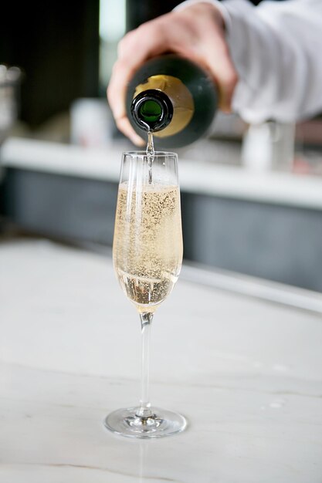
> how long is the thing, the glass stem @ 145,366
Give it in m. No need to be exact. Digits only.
0.08
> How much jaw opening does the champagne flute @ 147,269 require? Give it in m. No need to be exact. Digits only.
0.05
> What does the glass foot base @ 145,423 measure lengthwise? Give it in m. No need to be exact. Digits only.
0.06
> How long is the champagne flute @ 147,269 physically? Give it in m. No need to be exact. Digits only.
0.22
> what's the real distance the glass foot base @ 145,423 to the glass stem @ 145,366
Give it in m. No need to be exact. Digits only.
0.05
